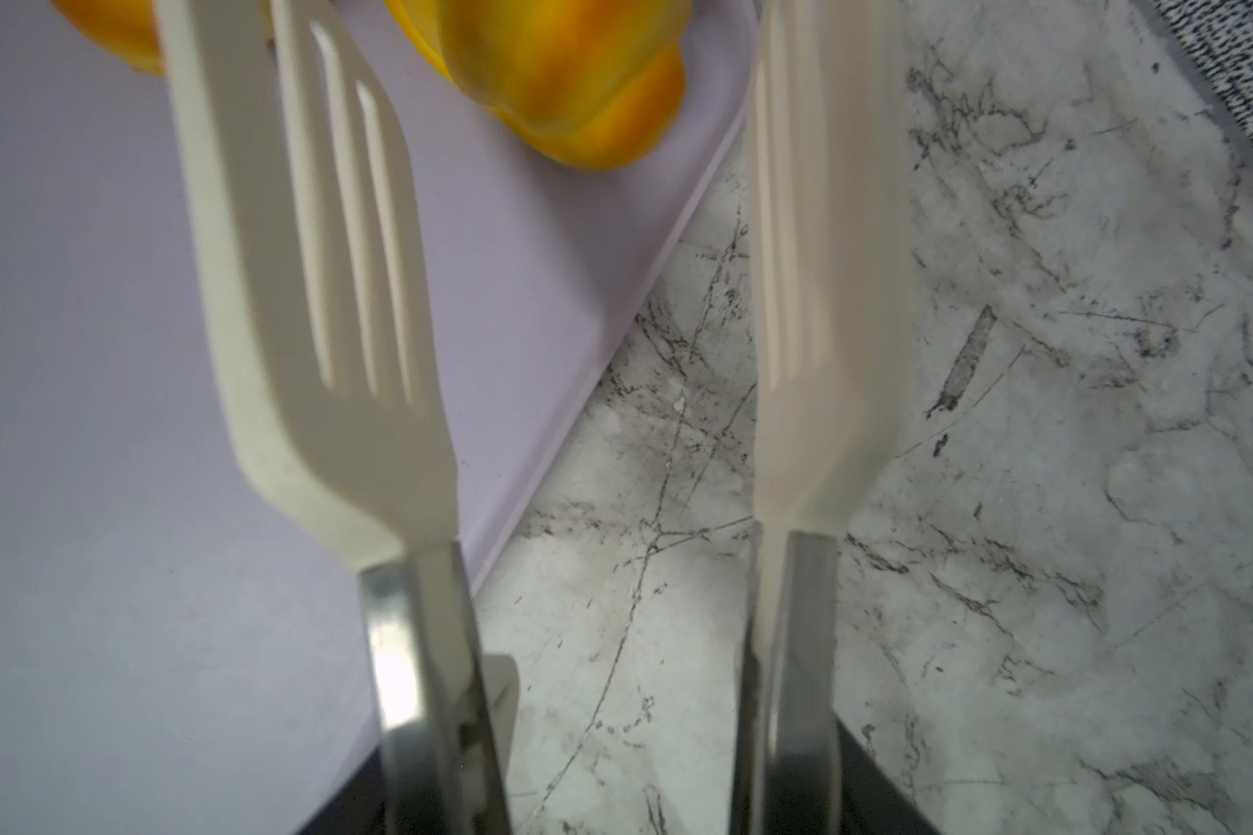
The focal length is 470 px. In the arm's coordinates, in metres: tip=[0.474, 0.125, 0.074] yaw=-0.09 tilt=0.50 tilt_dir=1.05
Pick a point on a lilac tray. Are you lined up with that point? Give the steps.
Lilac tray: pixel (175, 691)
Spot straight below the gripper: (587, 570)
Offset right in the image ≈ -0.114 m
Offset up in the image ≈ -0.025 m
Image right, in the arm's axes = (cos(yaw), sin(yaw)) = (cos(-0.09), sin(-0.09)) = (0.996, -0.090)
Image up, in the arm's axes = (-sin(yaw), cos(yaw)) = (0.090, 0.996)
Move = offset right × image right + offset up × image up = -0.114 × (0.996, -0.090) + (-0.025) × (0.090, 0.996) = (-0.116, -0.015) m
Target = tip + move = (0.474, 0.125) + (-0.116, -0.015) = (0.358, 0.110) m
Length of the move = √((-0.116)² + (-0.015)²) = 0.117 m
Lined up (within 0.02 m)? 0.117 ≥ 0.02, so no
